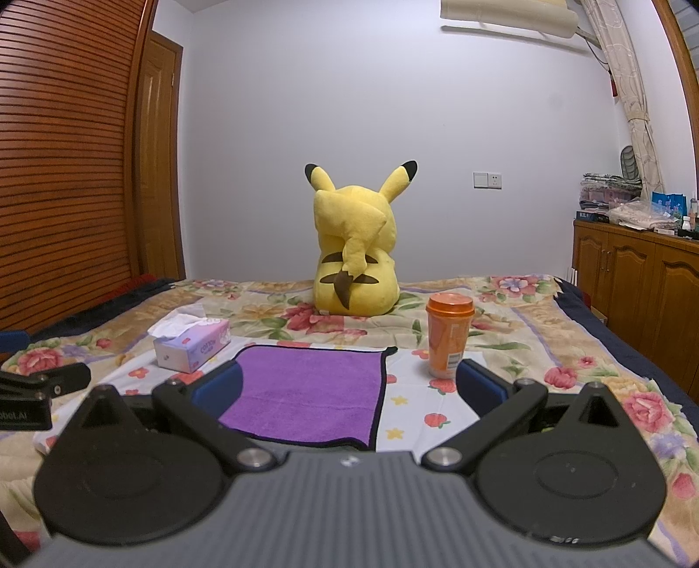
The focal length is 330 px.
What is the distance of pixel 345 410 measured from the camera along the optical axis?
440mm

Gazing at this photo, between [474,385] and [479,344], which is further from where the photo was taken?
[479,344]

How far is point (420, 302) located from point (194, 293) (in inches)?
29.65

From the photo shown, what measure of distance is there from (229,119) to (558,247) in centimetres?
222.2

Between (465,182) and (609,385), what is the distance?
1484 millimetres

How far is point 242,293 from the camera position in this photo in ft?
3.595

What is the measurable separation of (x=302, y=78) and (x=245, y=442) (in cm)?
207.7

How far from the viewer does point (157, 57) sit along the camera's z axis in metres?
1.436

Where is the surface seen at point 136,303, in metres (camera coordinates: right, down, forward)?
(-0.684, 0.054, 0.861)

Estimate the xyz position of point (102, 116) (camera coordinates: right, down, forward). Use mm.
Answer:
(-839, -575, 729)

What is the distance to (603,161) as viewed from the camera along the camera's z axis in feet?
4.826

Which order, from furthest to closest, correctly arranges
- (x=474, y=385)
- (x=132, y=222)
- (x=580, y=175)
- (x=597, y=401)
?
1. (x=580, y=175)
2. (x=132, y=222)
3. (x=474, y=385)
4. (x=597, y=401)

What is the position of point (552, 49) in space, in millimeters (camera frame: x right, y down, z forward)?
(1289, -1528, 1347)

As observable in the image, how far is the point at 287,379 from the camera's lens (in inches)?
20.71

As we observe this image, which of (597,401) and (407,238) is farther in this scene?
(407,238)

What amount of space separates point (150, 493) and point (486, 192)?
1927mm

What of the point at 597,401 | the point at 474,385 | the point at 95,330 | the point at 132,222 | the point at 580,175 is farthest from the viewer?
the point at 580,175

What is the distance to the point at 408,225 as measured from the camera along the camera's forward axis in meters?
1.808

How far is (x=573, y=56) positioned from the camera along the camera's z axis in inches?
51.89

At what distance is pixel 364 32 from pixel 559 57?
1.275 meters

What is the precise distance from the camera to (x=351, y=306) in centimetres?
85.0

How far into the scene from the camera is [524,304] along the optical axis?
2.971 feet

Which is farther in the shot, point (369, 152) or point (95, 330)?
point (369, 152)
